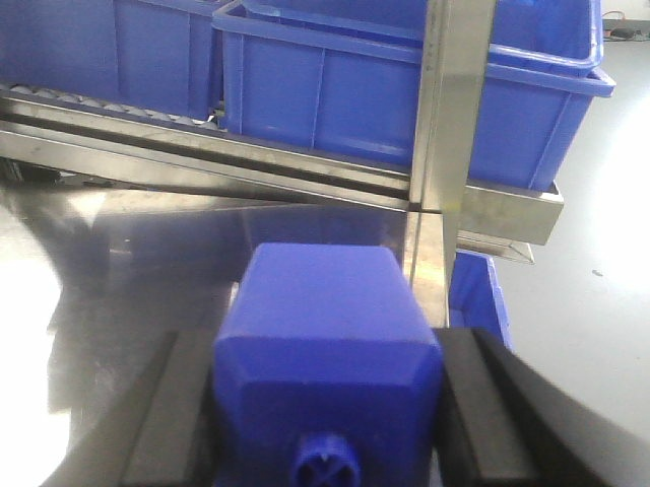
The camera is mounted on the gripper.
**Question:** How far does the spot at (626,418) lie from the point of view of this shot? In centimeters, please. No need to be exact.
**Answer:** 118cm

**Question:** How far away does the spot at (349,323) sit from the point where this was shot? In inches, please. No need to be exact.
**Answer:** 4in

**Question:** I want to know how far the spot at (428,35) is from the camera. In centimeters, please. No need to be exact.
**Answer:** 53cm

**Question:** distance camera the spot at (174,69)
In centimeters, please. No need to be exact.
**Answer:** 70cm

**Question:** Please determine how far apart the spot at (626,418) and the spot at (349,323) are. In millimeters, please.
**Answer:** 1361mm

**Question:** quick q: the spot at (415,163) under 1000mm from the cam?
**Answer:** Yes

